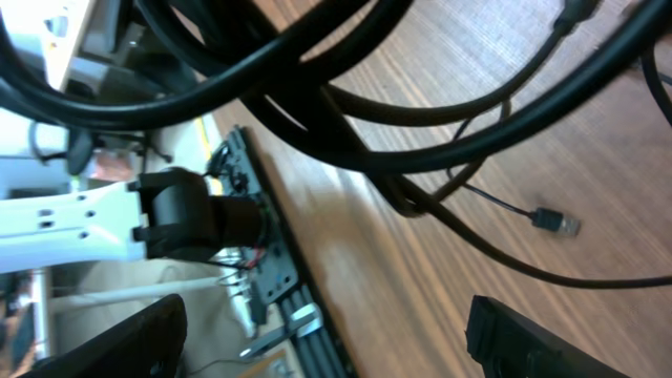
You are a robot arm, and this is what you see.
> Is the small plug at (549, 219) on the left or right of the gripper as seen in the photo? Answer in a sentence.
I'd say right.
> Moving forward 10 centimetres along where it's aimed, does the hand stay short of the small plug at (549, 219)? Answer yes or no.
yes
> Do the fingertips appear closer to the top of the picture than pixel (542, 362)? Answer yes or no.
Yes.
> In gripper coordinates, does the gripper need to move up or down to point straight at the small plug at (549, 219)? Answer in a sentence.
You'd move down.
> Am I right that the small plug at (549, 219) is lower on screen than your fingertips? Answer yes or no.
No.
